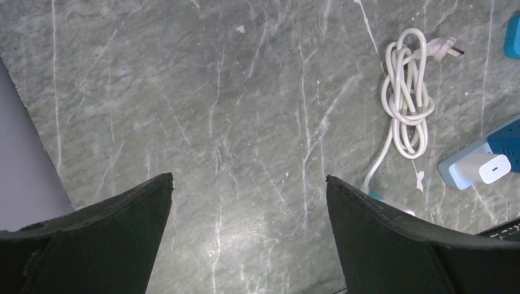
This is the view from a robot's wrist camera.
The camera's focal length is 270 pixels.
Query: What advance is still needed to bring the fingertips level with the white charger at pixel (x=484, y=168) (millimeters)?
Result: The white charger at pixel (x=484, y=168): 122 mm.
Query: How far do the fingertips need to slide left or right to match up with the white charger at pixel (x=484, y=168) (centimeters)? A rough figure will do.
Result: For the white charger at pixel (x=484, y=168): 31 cm to the right.
